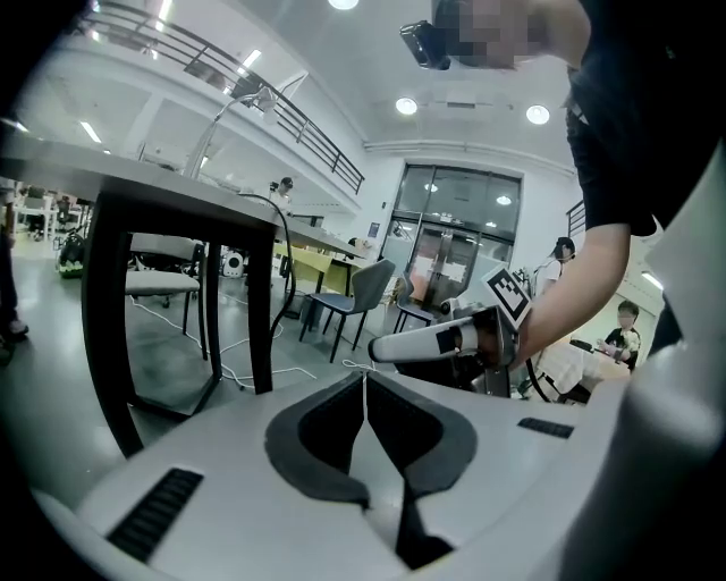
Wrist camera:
Question: Less than 8 feet between the lens and pixel (420, 303)? Answer yes or no.
Answer: no

Question: I'm wondering how far the grey chair at (357, 294) is from pixel (420, 303). In feet, please.
Answer: 12.5

Question: What depth would a depth sensor at the camera report for the grey chair at (357, 294), in feet?
Answer: 3.4

Question: Looking from the camera, how much further away is pixel (370, 260) than pixel (305, 184), in feet?
Answer: 4.2

Question: What distance separates pixel (430, 157) from the camera, in feet?
Answer: 13.0

Question: Measure how far pixel (273, 356) and pixel (285, 348) are from each other. In feet, please.
Answer: 0.4

Question: Pixel (285, 348) vs pixel (448, 347): is the first one nearer the camera? Answer yes or no.
Answer: no

Question: I want to know how far pixel (273, 356) is from the camera. In feet, please.
Answer: 3.3

